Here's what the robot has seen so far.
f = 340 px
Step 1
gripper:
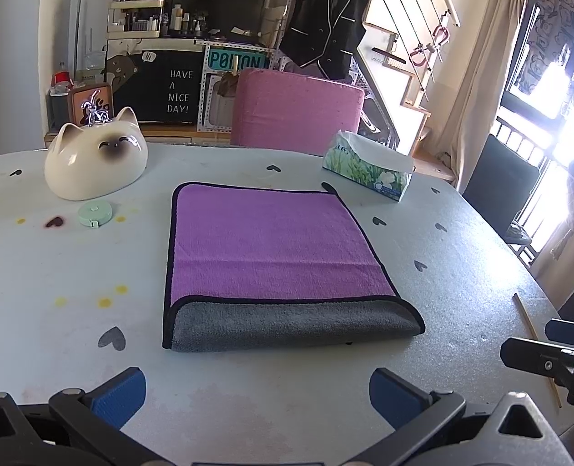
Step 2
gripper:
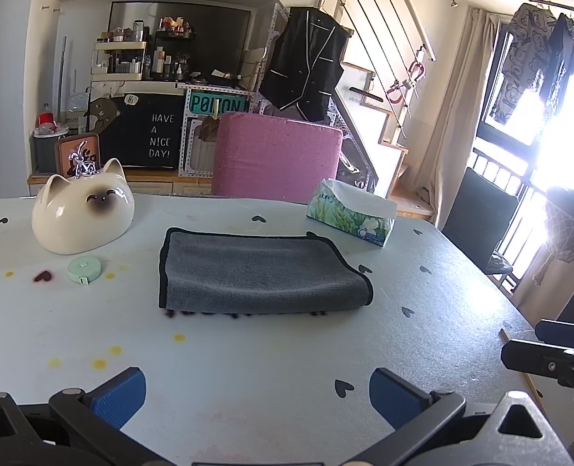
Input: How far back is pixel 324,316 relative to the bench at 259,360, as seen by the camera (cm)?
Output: 9.4
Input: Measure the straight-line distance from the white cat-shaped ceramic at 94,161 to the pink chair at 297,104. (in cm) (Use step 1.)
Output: 154.5
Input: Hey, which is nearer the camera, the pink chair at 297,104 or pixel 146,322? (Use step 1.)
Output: pixel 146,322
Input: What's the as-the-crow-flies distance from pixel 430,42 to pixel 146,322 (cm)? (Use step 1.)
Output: 240.0
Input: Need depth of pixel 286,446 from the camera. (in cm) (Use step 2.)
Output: 26.6
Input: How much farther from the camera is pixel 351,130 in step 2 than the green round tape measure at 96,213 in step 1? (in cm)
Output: 178.7
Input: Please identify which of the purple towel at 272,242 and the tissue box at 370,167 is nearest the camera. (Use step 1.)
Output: purple towel
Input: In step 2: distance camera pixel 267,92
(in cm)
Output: 189.0
